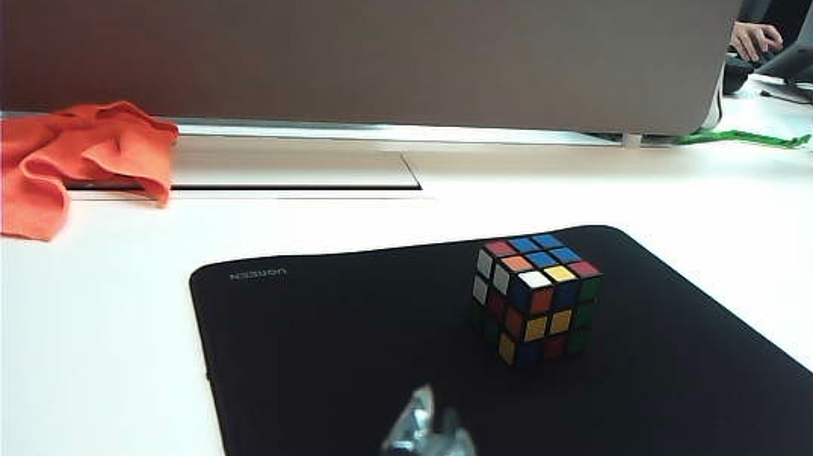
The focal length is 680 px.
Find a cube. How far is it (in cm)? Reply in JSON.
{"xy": [535, 289], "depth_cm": 40.2}
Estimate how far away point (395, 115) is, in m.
0.75
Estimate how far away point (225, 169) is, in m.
0.62
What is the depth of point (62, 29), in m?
0.61
